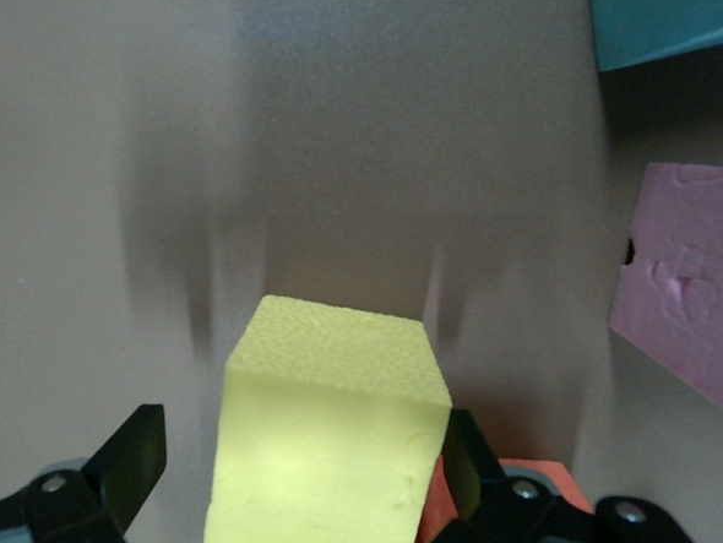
> Assuming the lens faces north, is the pink block at [667, 310] east or west of the yellow block at [337, 401]?
(1) east
(2) west
(1) east
> Reading the photo as a north-up map, which of the pink block at [667, 310] or the yellow block at [337, 401] would you reach first when walking in from its southern edge?
(1) the yellow block
(2) the pink block
(1) the yellow block
> Were the light blue block at [656, 3] swapped with the yellow block at [337, 401], would the light blue block at [656, 3] move toward the right side of the frame?
(1) no
(2) yes
(1) no
> If someone blew on the light blue block at [656, 3] from the side facing the middle of the photo, which way would it drift in the image, left or right?
(1) left
(2) right
(2) right
